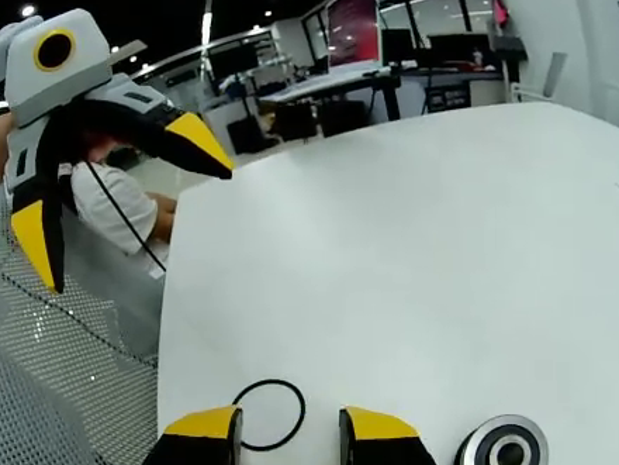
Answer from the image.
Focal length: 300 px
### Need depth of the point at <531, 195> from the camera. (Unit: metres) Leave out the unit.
0.258

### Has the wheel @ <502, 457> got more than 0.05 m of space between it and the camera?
yes

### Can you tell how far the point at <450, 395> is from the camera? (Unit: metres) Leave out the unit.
0.122

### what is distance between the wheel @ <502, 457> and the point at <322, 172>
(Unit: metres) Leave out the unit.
0.383

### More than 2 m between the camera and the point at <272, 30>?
yes

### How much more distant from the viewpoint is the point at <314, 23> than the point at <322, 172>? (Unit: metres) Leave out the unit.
3.905

